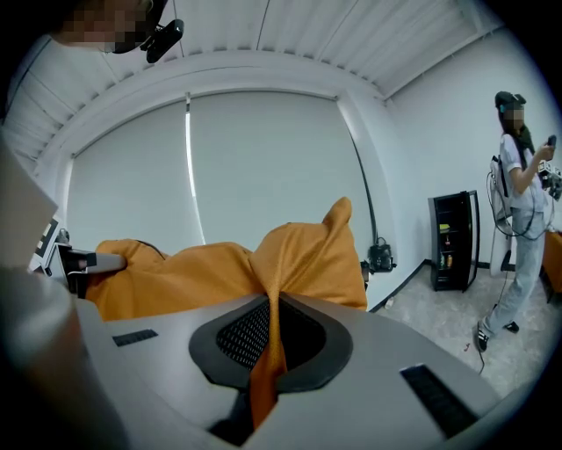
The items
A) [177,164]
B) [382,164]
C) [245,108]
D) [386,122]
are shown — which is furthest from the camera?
[386,122]

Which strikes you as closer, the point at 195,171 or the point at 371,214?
the point at 195,171

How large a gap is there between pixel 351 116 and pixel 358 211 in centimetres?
114.8

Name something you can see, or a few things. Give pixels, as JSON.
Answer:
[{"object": "person", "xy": [522, 212]}]

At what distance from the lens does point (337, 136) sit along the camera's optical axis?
123.0cm

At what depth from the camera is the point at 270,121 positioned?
1002 mm

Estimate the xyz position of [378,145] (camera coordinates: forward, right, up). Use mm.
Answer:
(1131, 1085, 879)

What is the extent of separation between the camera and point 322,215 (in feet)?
3.769

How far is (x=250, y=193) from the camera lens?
0.956 m

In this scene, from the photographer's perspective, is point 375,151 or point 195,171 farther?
point 375,151

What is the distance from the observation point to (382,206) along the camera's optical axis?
4.032 feet

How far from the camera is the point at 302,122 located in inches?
43.32

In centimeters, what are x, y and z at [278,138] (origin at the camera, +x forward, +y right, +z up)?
(102.7, -1.6, 75.0)

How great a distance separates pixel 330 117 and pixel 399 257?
1770 mm

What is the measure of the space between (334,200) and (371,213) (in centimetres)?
58.4

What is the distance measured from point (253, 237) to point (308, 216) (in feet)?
1.610

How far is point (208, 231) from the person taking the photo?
86.0 centimetres

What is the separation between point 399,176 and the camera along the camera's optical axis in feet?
3.999
